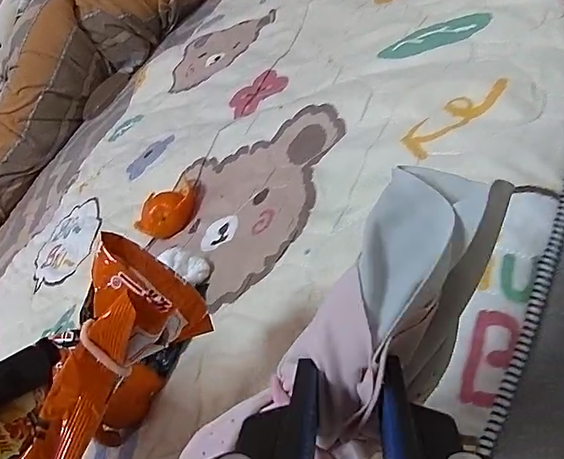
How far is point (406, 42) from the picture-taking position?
0.41m

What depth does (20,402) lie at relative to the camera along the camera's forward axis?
0.662ft

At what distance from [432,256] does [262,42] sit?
632mm

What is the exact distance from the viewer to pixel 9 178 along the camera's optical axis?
1.25 m

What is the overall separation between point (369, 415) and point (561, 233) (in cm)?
18.0

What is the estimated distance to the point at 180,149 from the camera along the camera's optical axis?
0.58 m

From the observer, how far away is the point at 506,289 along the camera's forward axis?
216 millimetres

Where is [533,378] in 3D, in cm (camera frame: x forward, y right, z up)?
(19.8, 11.6, -7.0)

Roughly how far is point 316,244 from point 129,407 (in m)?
0.17

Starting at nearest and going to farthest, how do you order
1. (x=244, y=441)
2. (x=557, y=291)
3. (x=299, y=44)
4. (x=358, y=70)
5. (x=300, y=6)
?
(x=244, y=441) → (x=557, y=291) → (x=358, y=70) → (x=299, y=44) → (x=300, y=6)

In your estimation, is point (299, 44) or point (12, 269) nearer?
point (299, 44)

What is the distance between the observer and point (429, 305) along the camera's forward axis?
0.11 metres

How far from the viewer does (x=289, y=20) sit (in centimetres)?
65.8

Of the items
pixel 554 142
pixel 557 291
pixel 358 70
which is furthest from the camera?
pixel 358 70

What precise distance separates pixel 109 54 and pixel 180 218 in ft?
3.55

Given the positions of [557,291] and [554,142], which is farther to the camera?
[554,142]

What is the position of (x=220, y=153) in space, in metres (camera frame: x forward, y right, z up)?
(0.492, -0.064, 0.077)

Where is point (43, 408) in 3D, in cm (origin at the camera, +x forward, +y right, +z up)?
(19.3, -11.2, -7.9)

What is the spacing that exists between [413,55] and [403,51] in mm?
17

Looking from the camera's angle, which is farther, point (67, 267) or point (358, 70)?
point (67, 267)

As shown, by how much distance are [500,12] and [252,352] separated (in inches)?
13.36

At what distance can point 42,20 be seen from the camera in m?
1.19

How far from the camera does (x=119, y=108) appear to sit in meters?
1.10
